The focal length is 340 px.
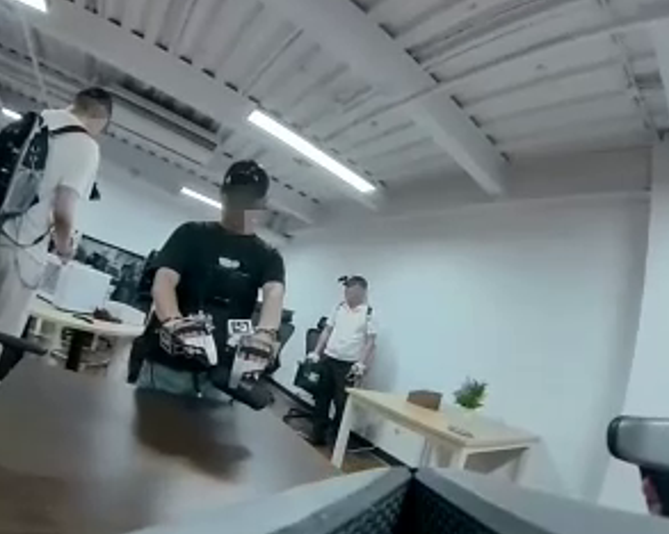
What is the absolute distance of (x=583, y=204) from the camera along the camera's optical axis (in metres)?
2.158

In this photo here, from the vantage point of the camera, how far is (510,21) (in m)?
1.545

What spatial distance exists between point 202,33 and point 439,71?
75.08 inches

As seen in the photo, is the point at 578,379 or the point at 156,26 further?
the point at 156,26

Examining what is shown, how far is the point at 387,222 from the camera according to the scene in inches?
154.03

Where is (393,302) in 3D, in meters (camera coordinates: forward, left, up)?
(3.428, -0.593, -0.357)

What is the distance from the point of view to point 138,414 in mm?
787

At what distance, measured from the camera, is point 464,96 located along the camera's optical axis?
2.295m

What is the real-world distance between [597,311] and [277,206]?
421.1 cm

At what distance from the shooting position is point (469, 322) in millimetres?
2672

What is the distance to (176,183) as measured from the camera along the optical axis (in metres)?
5.311

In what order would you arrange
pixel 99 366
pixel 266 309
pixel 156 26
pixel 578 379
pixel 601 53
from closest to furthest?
1. pixel 266 309
2. pixel 601 53
3. pixel 578 379
4. pixel 156 26
5. pixel 99 366

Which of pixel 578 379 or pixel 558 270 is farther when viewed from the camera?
pixel 558 270

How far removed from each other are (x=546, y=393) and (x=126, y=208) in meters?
5.807

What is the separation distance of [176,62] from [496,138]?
2871 millimetres

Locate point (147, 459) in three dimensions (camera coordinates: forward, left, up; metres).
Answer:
(0.583, 0.371, -0.355)

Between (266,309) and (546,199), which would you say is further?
(546,199)

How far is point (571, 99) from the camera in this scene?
6.080ft

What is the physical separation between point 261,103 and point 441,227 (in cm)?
214.9

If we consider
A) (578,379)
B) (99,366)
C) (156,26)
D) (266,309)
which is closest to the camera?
(266,309)

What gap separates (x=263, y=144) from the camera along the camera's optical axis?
3.919 meters

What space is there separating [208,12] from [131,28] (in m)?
0.940

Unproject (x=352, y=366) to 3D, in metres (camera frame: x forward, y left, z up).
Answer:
(2.840, -0.140, -0.838)
